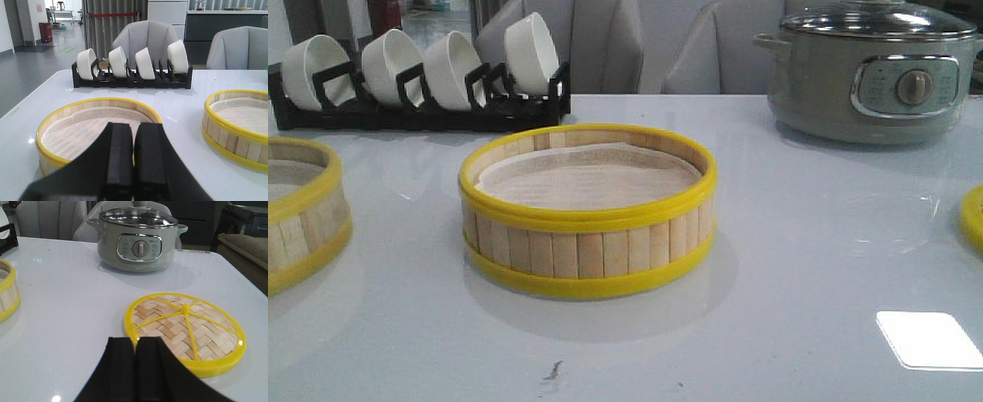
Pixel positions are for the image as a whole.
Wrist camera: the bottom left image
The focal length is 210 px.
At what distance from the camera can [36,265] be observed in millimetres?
610

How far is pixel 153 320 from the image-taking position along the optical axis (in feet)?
1.203

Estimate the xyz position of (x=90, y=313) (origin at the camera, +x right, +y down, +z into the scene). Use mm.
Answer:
(-86, 35, 423)

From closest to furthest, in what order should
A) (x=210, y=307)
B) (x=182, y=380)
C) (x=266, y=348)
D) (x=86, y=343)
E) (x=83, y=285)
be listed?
(x=182, y=380) < (x=86, y=343) < (x=266, y=348) < (x=210, y=307) < (x=83, y=285)

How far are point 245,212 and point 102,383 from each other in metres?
2.004

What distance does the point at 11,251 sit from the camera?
689mm

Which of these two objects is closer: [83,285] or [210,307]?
[210,307]

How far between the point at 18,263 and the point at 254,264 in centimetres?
120.0

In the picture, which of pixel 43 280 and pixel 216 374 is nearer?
pixel 216 374

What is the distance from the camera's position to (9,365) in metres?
0.298

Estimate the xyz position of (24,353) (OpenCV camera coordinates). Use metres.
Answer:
(-0.166, 0.088, 0.319)

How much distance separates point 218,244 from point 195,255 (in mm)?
1065

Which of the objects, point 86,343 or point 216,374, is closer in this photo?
point 216,374

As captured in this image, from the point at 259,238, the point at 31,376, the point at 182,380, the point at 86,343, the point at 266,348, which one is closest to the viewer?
the point at 182,380

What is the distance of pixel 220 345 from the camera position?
1.101 ft

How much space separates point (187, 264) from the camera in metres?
0.730

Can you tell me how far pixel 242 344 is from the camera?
353 millimetres

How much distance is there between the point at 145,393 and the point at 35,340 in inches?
12.46

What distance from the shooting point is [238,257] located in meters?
1.363

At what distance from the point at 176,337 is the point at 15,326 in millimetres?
283

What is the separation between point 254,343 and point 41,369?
1.205 ft

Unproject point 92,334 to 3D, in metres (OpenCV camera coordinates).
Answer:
(-0.071, 0.068, 0.368)

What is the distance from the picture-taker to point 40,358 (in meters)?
0.313
